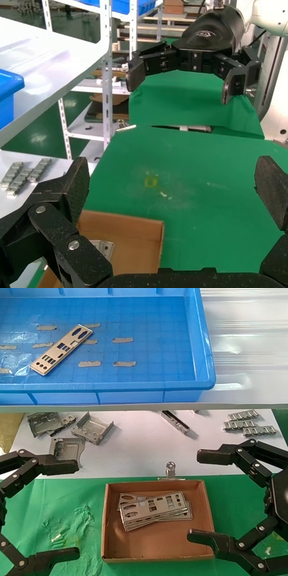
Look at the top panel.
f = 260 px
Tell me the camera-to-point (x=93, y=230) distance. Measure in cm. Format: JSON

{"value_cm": 55}

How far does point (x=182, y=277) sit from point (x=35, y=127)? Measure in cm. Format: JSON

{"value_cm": 255}

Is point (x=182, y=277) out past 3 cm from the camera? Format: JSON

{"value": true}

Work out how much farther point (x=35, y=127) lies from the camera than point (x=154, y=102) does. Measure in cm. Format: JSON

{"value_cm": 105}

